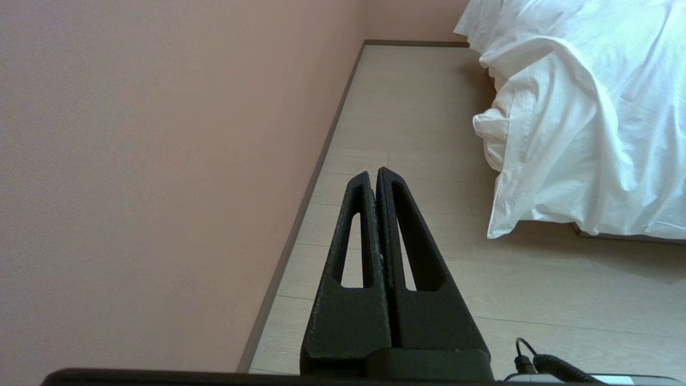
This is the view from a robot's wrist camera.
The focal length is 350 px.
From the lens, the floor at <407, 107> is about 187.7 centimeters away.
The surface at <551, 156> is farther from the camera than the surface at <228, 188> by 17.8 centimeters.
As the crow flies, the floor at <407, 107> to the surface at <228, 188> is 145.7 centimeters.
